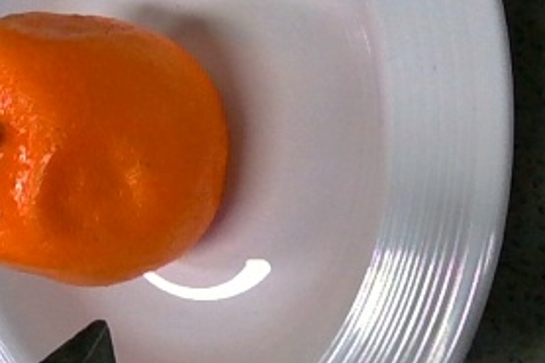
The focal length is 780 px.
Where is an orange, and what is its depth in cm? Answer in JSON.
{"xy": [85, 142], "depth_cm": 17.5}
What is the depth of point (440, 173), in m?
0.154
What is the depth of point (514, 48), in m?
0.173
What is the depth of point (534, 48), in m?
0.171
